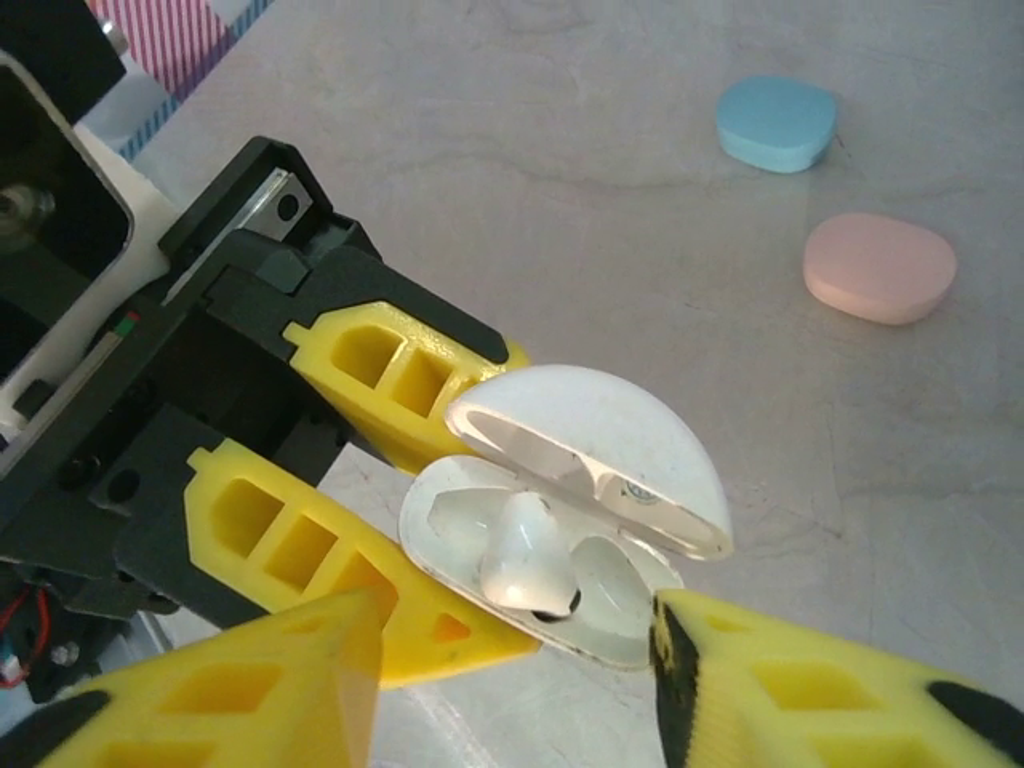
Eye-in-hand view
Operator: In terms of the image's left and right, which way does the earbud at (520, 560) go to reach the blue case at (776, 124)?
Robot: right
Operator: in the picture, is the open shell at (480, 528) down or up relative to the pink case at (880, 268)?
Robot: down
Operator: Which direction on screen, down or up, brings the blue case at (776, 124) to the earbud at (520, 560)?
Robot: down
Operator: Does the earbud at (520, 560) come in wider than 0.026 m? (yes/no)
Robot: no
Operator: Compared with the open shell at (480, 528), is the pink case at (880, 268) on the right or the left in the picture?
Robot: right
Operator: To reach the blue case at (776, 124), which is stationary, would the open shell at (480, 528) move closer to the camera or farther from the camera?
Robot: farther
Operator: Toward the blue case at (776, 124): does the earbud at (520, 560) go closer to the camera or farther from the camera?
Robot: farther
